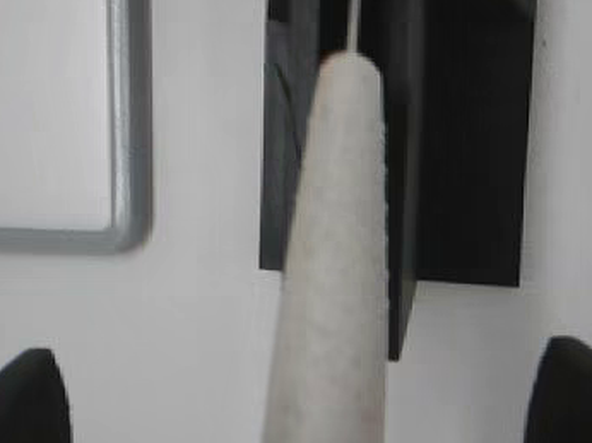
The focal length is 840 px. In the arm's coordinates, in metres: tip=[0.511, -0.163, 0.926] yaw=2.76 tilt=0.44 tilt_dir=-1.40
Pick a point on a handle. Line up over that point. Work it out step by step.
Handle: at (334, 423)
Going straight down, the gripper lands at: (301, 412)
Gap right in the image ≈ 0.005 m
Gap up in the image ≈ 0.000 m
Image right, in the arm's axes = (cos(yaw), sin(yaw)) = (cos(2.76), sin(2.76)) = (-0.928, 0.372)
Image up, in the arm's axes = (-sin(yaw), cos(yaw)) = (-0.372, -0.928)
Move = gap right × image right + gap up × image up = 0.005 × (-0.928, 0.372) + 0.000 × (-0.372, -0.928) = (-0.005, 0.002) m
New position = tip + move = (0.511, -0.163) + (-0.005, 0.002) = (0.506, -0.161) m
Length of the move = √((-0.005)² + 0.002²) = 0.005 m
Lined up to begin with (within 0.02 m)? 0.005 < 0.02, so yes
